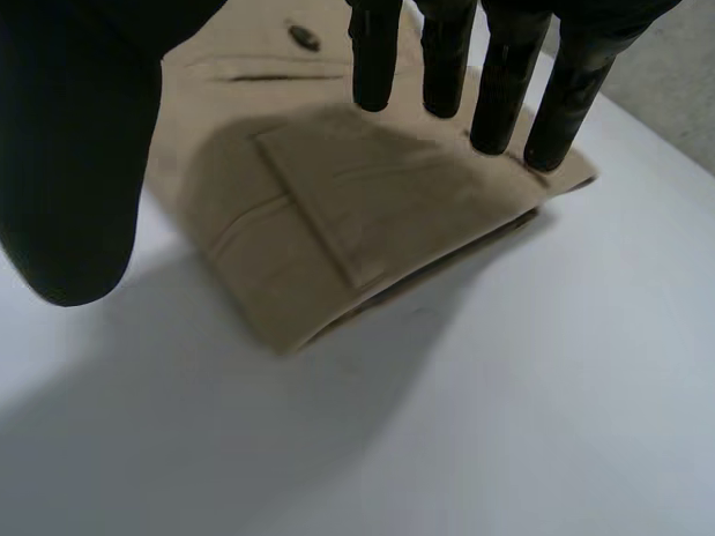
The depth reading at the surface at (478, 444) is 0.144 meters.
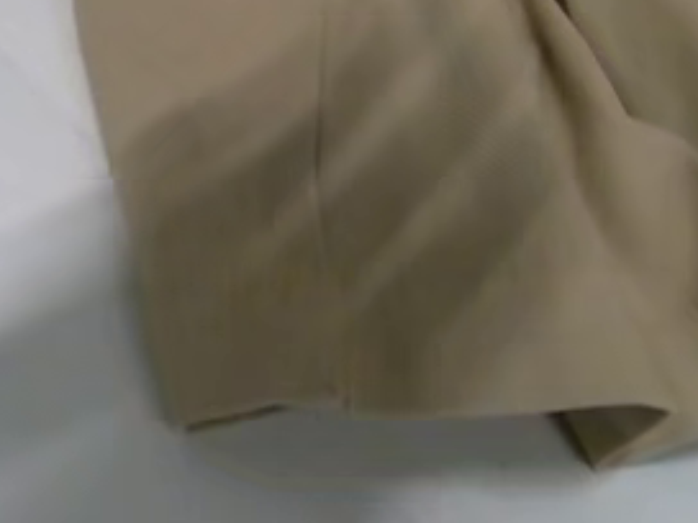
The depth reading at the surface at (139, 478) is 0.195 meters.
